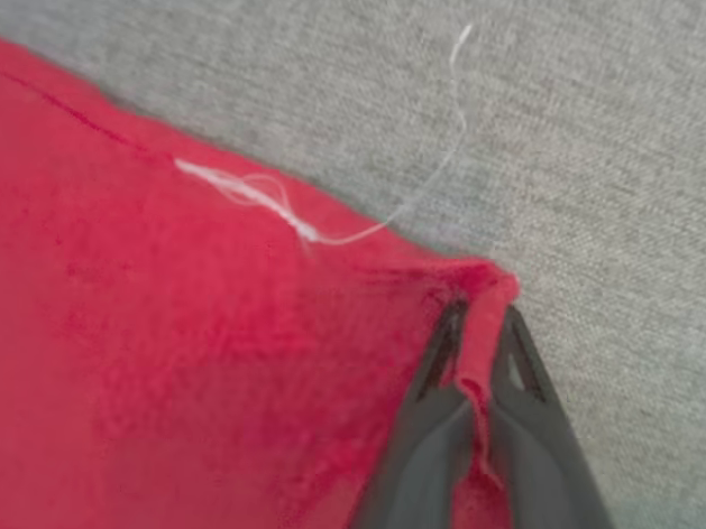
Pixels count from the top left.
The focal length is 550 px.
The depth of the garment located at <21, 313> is 11cm.
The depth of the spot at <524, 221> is 10cm.
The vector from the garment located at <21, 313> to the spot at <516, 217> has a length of 9cm.
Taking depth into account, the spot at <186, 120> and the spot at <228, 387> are 5cm apart.
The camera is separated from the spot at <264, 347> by 10cm.
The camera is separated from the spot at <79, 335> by 11cm.
